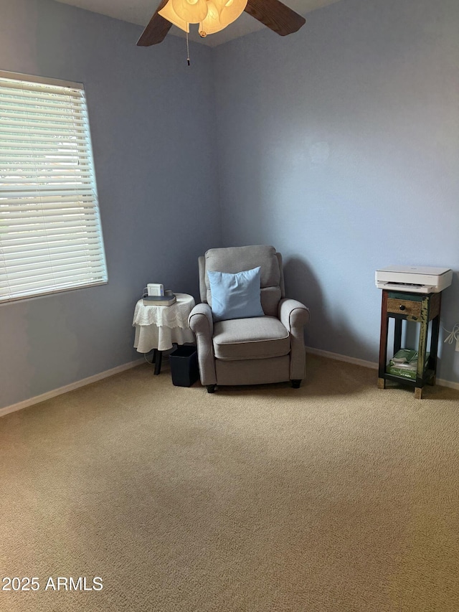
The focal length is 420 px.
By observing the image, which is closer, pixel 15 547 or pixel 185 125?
pixel 15 547

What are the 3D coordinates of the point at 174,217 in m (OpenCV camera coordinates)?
(-0.51, -0.81, 3.87)

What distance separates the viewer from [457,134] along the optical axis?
2.73 metres

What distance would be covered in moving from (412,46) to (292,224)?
1.53 meters

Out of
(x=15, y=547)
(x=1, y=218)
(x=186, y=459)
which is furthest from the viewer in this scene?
(x=1, y=218)

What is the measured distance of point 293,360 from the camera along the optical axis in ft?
10.1

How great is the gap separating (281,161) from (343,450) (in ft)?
8.15

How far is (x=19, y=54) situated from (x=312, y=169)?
227 cm

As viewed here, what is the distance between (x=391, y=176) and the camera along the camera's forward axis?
10.1 ft

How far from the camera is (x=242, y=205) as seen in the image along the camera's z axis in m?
4.11

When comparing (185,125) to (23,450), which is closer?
(23,450)

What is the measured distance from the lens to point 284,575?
1625mm

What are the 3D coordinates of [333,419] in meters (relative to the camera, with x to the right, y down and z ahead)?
(0.67, 0.73, 2.72)

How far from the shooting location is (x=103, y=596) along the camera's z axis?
158cm

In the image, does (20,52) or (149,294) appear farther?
(149,294)

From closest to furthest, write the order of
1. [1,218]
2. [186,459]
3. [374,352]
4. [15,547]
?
[15,547]
[186,459]
[1,218]
[374,352]

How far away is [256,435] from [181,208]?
88.5 inches

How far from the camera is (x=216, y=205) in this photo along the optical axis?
4.26 m

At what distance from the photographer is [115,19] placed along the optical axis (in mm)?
3199

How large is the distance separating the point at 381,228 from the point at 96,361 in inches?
98.7

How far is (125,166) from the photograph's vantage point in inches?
136

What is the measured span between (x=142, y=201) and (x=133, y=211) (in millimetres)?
126

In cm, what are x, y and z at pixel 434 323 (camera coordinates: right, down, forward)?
(145, 12, 298)
